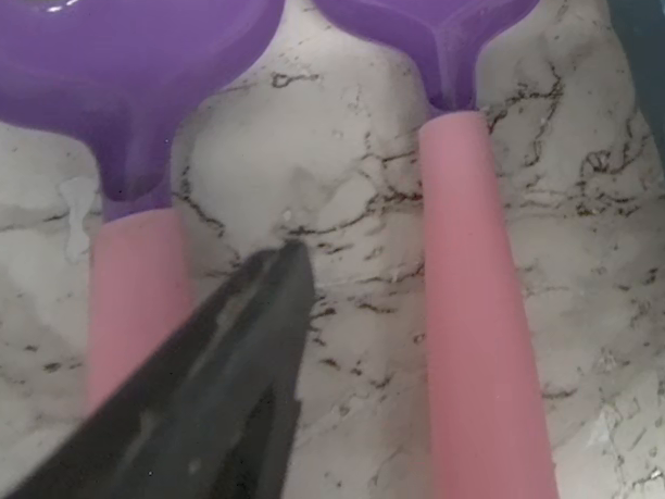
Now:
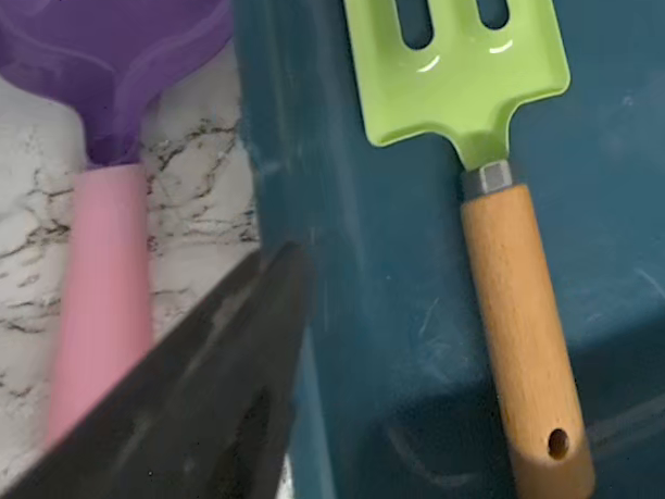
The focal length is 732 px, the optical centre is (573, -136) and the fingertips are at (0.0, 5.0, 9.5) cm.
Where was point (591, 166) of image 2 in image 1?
out of view
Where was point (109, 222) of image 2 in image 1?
[465, 169]
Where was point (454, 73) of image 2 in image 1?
out of view
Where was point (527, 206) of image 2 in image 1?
out of view
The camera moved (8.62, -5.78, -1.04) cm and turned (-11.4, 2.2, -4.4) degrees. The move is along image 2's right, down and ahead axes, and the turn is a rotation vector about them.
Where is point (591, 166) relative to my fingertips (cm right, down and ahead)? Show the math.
In image 1: out of view, so can't triangulate
Estimated depth ≈ 25.4 cm
Right of the camera ≈ 0.6 cm
Down from the camera ≈ 9.8 cm
Offset = (right, down, depth) - fingertips = (0.6, 9.8, 25.4) - (0.0, 5.0, 9.5) = (0.6, 4.8, 15.9) cm
Between the fingers? no
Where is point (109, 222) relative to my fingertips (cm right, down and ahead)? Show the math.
In image 1: (465, 169)
Lens distortion: small
Corrected for the turn = (465, 169) rotated by (11.4, -2.2, 4.4) degrees = (427, 1)
Parallax in x = 427 - 109 = 318 px
Pixels from centre = 427 - 573 = -146 px
Depth = (focal length · move right - pixels from centre · move ahead) / parallax = (732 · 8.62 - (-146) · (-1.04)) / 318 = (6309.84 - 151.84) / 318 = 6158 / 318 = 19.4 cm
Right of the camera ≈ -12.4 cm
Down from the camera ≈ 8.9 cm
Offset = (right, down, depth) - fingertips = (-12.4, 8.9, 19.4) - (0.0, 5.0, 9.5) = (-12.4, 3.9, 9.9) cm
Between the fingers? no
